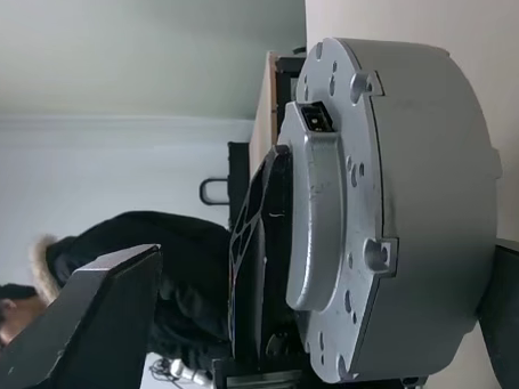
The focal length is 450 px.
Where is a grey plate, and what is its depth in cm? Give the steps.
Position in the image: (338, 229)
Opposite edges: (385, 42), (399, 377)
Apparent size = sqrt((399 - 385)^2 + (377 - 42)^2) = 335 px
Physical size: about 7.4 cm
Distance = focal length * physical size / apparent size = 450 * 7.4 / 335 = 9.9 cm
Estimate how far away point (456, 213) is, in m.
0.081
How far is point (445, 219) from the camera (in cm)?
8.2
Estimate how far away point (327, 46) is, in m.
0.107
